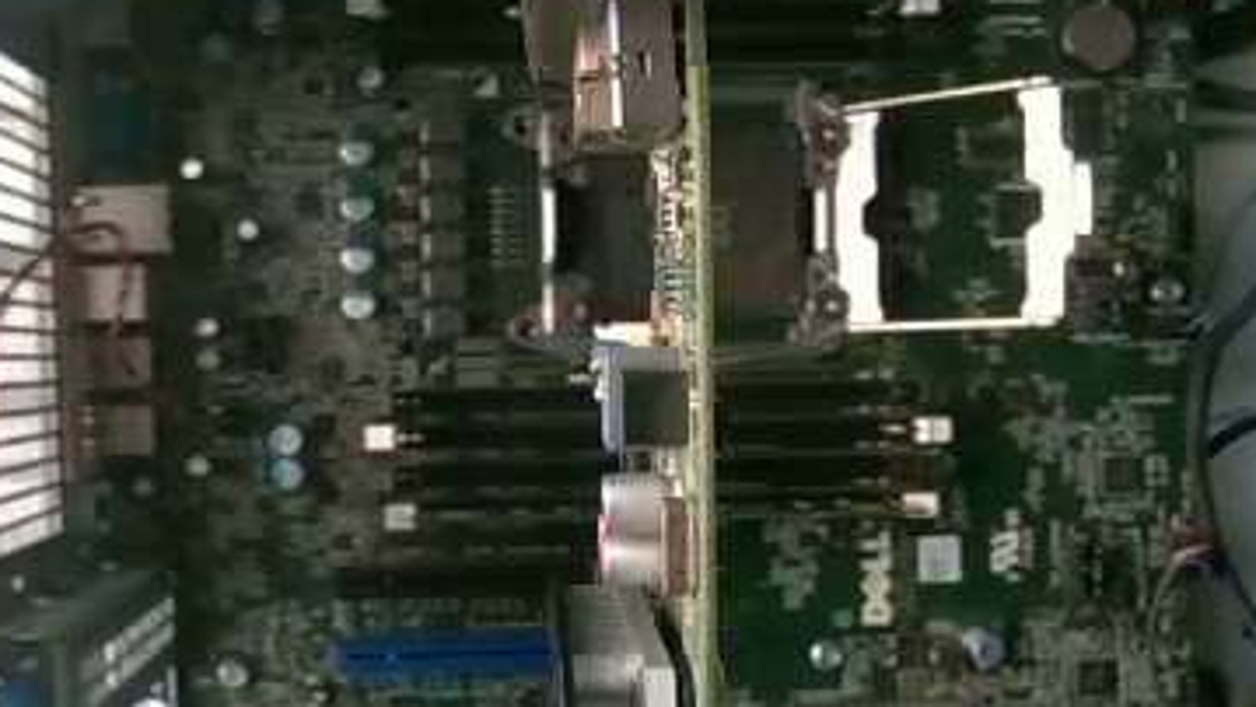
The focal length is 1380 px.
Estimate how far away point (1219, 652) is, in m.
0.402
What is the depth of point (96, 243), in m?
0.344
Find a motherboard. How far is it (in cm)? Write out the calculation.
Position in the image: (372, 393)
Opposite edges: (89, 407), (1177, 407)
Size in pixels = 1177 - 89 = 1088 px
True size ≈ 29.9 cm
Depth = focal length · true size / size in pixels = 1380 · 29.9 / 1088 = 37.9 cm
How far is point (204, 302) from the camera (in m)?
0.371
